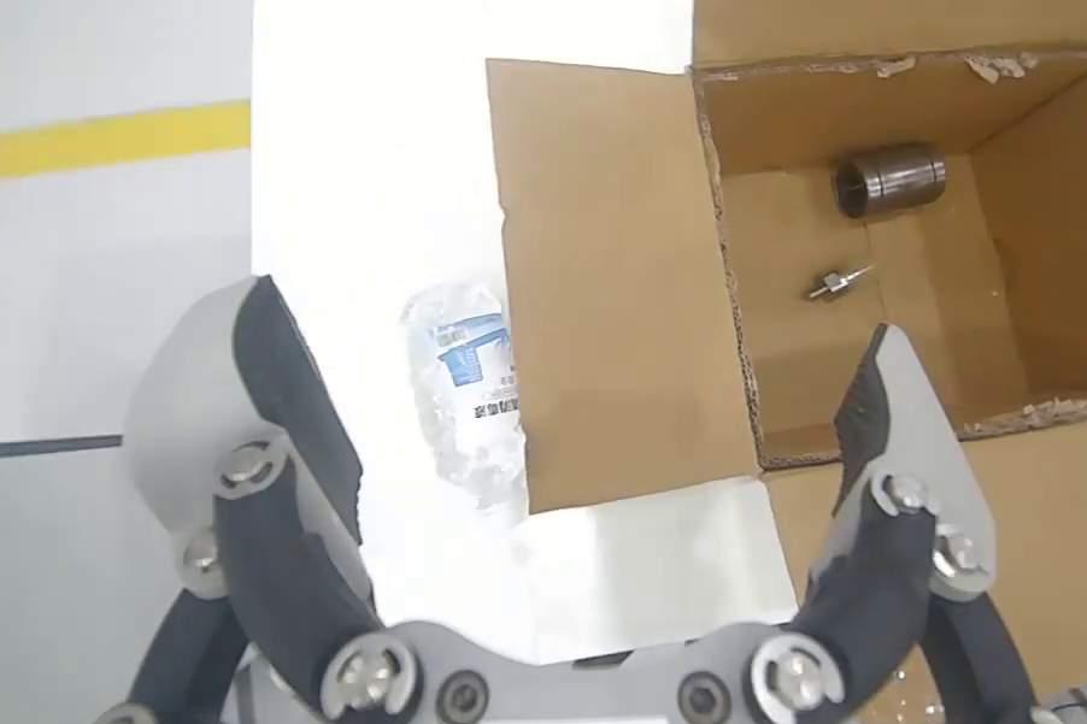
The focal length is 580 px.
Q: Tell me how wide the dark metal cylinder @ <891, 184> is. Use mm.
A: About 51 mm across.
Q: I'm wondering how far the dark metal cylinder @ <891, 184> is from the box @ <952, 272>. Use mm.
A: About 110 mm.
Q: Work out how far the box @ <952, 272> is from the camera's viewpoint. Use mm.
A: Looks like 493 mm.
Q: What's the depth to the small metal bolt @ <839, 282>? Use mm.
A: 462 mm, roughly.
